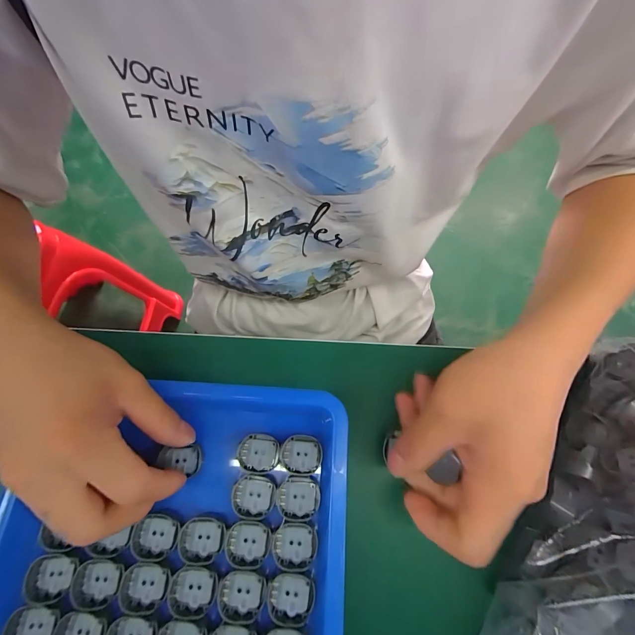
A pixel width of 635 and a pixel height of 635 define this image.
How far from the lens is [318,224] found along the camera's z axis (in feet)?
0.833

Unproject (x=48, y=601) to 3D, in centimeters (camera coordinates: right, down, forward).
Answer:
(-16.3, 17.3, 19.0)

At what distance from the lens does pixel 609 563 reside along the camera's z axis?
0.165 m

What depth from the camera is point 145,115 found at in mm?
180

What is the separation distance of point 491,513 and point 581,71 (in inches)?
9.20

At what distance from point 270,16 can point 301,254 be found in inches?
6.69

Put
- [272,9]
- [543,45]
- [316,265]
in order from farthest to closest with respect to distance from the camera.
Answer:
[316,265]
[543,45]
[272,9]

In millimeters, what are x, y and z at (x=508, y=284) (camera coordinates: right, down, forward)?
(638, -109, 1043)

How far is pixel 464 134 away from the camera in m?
0.197

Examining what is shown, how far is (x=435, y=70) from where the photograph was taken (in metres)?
0.158

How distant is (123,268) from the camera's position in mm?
802

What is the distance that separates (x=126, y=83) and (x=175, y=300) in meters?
0.908

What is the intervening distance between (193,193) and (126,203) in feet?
3.759

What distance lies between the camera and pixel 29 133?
0.235 meters

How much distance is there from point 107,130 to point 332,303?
0.245 m

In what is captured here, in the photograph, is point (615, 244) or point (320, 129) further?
point (615, 244)

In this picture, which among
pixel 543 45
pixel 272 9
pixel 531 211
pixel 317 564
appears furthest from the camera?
pixel 531 211

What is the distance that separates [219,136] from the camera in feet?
0.635

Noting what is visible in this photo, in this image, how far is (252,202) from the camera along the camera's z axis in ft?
0.786

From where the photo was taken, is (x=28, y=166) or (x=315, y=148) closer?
(x=315, y=148)

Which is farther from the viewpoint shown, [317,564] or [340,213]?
[340,213]

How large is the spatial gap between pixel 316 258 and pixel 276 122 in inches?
5.14

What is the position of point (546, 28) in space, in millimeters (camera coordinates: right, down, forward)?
(110, -138, 149)
